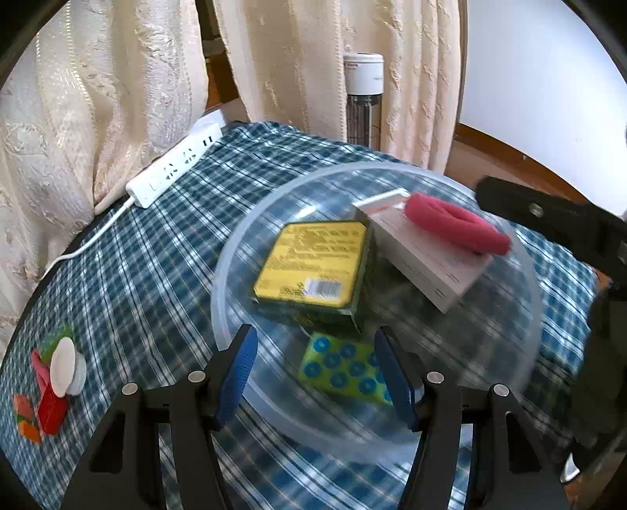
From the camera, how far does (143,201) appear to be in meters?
0.271

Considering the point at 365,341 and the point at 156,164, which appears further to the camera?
the point at 156,164

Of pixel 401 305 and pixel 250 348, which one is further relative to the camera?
pixel 401 305

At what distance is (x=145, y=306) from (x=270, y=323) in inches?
4.95

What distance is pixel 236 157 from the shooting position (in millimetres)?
321

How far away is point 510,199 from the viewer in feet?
0.275

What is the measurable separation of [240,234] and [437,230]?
13.7cm

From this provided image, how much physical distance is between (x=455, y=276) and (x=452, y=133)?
4.444 ft

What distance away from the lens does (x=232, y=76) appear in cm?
32.6

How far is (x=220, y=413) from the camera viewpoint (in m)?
0.064

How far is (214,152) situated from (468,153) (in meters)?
2.182

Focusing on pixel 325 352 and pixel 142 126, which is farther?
pixel 142 126

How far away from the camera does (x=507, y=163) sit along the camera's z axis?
61.94 inches

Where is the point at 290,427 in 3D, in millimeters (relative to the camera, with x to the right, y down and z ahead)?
(-11, 73, 92)

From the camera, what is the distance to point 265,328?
15.9 cm

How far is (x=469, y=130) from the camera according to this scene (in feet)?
5.641

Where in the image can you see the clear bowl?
(227, 251)

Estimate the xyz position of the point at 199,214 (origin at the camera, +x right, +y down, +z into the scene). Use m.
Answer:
(-0.130, -0.059, 0.246)
